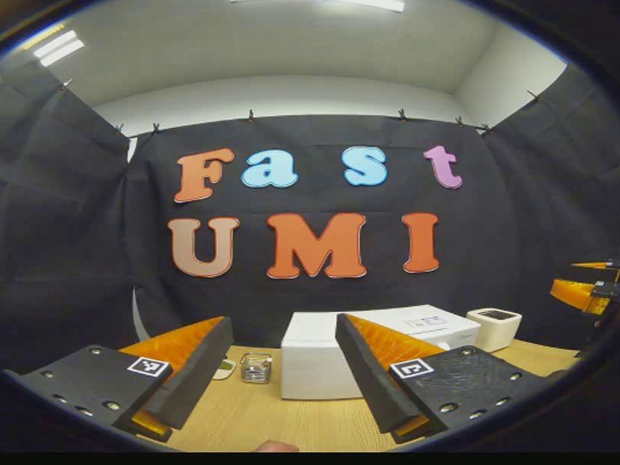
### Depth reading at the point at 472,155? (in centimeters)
83.2

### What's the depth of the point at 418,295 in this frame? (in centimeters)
79.5

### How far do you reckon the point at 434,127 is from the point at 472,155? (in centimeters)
21.1

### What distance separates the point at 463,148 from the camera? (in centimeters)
85.4

